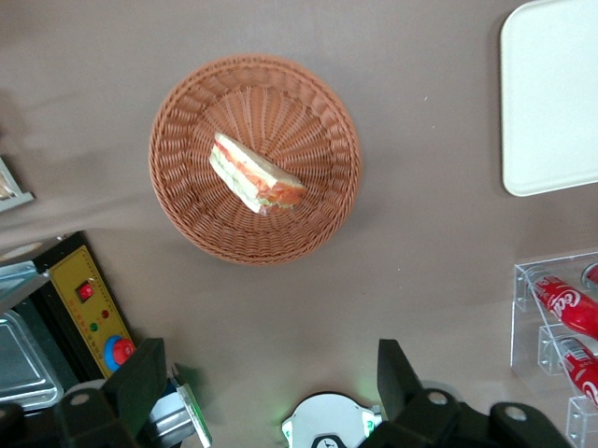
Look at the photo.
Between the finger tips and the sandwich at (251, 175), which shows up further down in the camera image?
In the camera image, the finger tips appear further down.
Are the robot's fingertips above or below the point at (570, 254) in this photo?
The robot's fingertips appear below the point at (570, 254) in the photo.
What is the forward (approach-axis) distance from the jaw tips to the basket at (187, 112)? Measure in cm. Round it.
Ignoring sideways offset, the basket at (187, 112) is ahead of the fingertips along the approach axis by 37 cm.
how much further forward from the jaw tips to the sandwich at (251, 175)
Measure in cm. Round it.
The axial distance from the jaws to the sandwich at (251, 175) is 31 cm.
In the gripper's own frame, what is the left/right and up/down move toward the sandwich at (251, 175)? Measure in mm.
To center the sandwich at (251, 175) on the tool axis, the gripper moves 48 mm to the left and 70 mm up.
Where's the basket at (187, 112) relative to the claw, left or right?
Measured against the claw, the basket at (187, 112) lies left.
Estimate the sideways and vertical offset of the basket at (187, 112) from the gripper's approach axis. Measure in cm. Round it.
The alignment correction needed for the basket at (187, 112) in the gripper frame is 14 cm to the left and 16 cm up.
